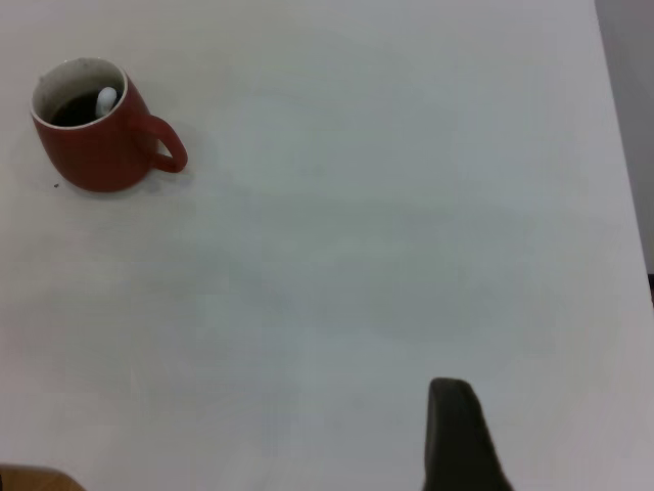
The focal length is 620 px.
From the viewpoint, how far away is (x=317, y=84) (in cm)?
63.6

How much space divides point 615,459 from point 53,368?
427 millimetres

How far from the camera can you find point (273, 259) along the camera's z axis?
1.760ft

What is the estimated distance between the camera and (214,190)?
573 mm

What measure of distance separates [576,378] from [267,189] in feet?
1.000

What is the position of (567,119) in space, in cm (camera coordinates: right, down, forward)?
(23.9, -12.8, 60.8)

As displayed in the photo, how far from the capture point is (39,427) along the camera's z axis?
470 mm

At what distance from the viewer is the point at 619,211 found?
0.555 meters

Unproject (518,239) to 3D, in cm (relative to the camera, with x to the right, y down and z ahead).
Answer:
(17.1, -0.9, 54.2)

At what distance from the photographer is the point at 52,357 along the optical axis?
496 mm

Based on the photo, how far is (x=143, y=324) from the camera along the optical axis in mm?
509

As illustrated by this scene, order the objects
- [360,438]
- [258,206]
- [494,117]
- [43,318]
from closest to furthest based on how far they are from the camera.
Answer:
1. [360,438]
2. [43,318]
3. [258,206]
4. [494,117]

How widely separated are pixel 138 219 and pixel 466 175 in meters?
0.302

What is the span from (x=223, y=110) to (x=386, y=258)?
0.228m

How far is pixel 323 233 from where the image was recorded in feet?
1.799

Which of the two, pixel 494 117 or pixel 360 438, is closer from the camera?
pixel 360 438

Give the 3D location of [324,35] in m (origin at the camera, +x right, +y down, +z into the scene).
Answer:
(0.003, -0.231, 0.670)

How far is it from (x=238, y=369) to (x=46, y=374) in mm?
150

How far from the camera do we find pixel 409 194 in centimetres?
56.7

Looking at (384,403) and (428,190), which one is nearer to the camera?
(384,403)

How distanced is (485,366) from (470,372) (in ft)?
0.044

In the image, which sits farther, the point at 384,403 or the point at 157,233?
the point at 157,233

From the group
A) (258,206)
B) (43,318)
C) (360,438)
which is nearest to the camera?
(360,438)
